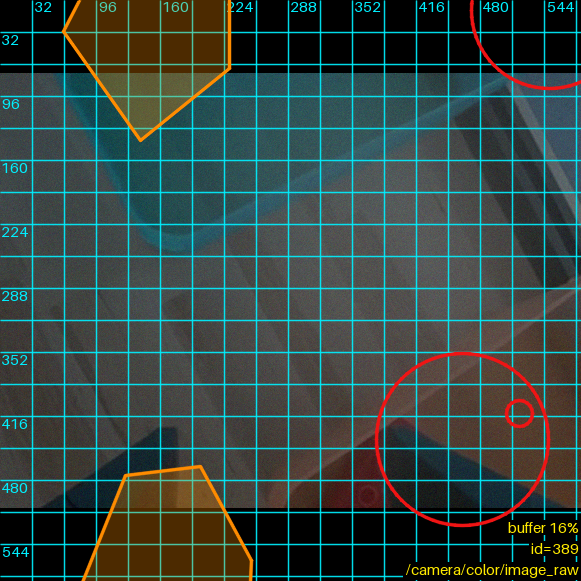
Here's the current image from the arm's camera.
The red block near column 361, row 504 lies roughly 5.9 in from the fingertips.
